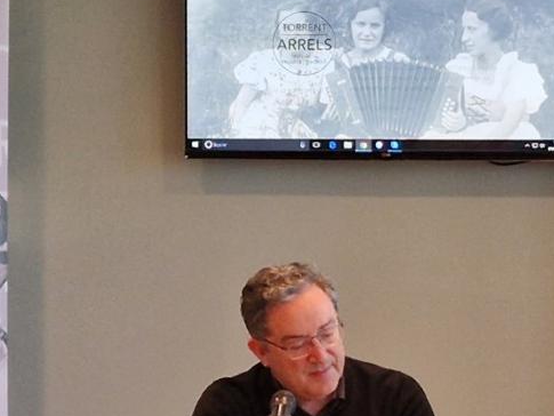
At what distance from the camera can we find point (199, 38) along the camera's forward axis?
5040 millimetres

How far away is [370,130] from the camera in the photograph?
4972mm

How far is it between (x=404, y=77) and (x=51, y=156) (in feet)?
4.00

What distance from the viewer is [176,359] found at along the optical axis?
204 inches

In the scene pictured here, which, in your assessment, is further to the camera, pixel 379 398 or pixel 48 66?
pixel 48 66

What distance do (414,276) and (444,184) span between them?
0.32 meters

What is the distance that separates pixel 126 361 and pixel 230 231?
0.56 meters

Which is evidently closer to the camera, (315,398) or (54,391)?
(315,398)

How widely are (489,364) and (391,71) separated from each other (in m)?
1.02

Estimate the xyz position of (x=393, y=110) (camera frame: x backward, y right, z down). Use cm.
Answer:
(-497, 38, -32)

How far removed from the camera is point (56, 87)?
5206mm

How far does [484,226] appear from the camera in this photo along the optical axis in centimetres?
505

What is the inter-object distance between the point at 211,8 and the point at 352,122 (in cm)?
59

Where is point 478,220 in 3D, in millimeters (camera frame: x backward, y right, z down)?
(-5055, 664, 40)

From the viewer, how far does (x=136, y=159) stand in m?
5.18

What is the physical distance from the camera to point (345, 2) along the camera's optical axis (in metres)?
5.00

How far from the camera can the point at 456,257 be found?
5068 mm

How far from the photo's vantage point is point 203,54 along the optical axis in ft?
16.5

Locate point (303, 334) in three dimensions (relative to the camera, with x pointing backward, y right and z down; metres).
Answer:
(-3.26, 0.06, 0.27)

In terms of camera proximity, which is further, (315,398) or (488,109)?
(488,109)

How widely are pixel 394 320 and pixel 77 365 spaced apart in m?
1.08
